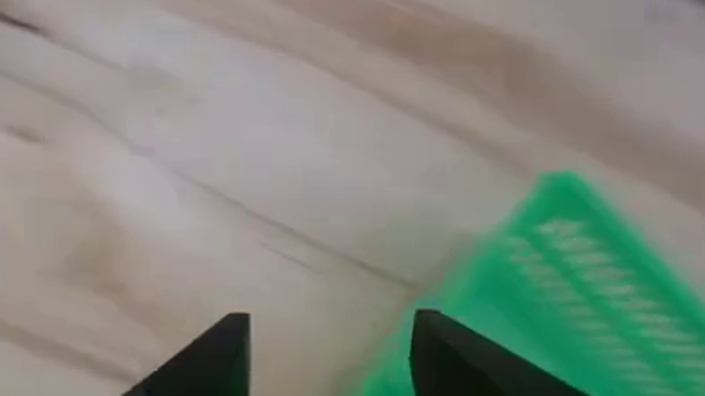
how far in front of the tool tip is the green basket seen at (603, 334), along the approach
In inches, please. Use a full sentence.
In the pointing direction, the distance still to close between the jaws and the green basket seen at (603, 334) is 3.1 inches.
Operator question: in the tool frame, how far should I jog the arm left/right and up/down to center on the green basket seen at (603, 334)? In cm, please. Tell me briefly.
Go 10.3 centimetres to the right and 4.5 centimetres down.
